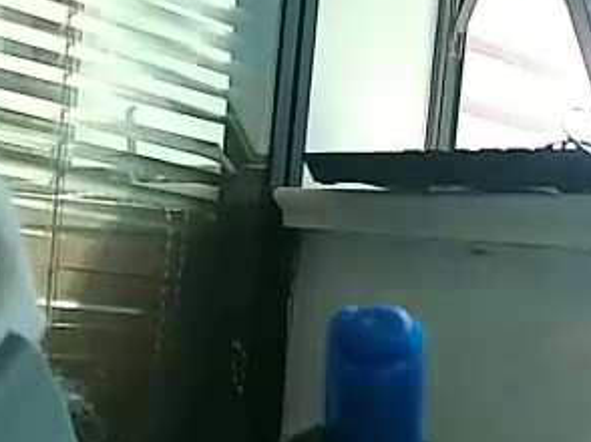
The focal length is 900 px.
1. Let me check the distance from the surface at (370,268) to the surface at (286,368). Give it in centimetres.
13.5 centimetres
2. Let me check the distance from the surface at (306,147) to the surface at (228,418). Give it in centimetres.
23.8 centimetres
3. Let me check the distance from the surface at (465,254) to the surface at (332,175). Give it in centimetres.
11.7 centimetres
